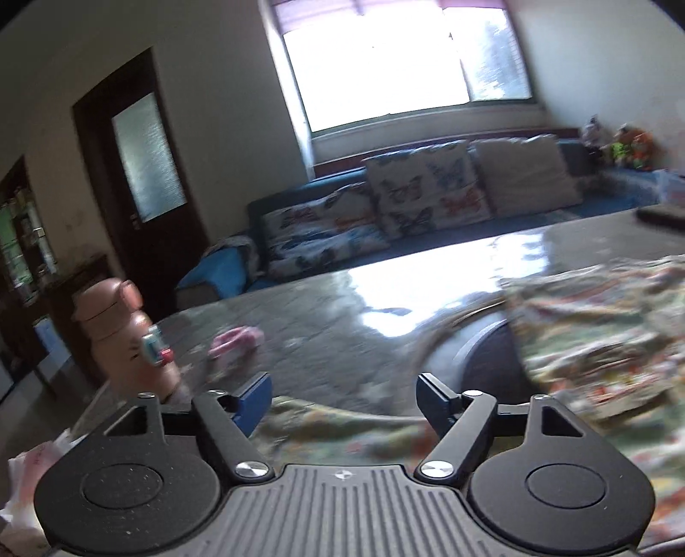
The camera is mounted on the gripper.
(1) Between the point at <125, 148> and the point at <339, 377>, which is further from where the shot was taken?
1. the point at <125, 148>
2. the point at <339, 377>
Solution: 1
(2) Which one is closer up, the point at <310, 282> or the point at <182, 298>?
1. the point at <182, 298>
2. the point at <310, 282>
Solution: 2
(3) Could you check if the point at <169, 175> is closer to the camera than 5 metres?
1. Yes
2. No
Solution: 1
(4) Can you tell if the point at <553, 341> is closer to the camera than the point at <552, 199>?
1. No
2. Yes
Solution: 2
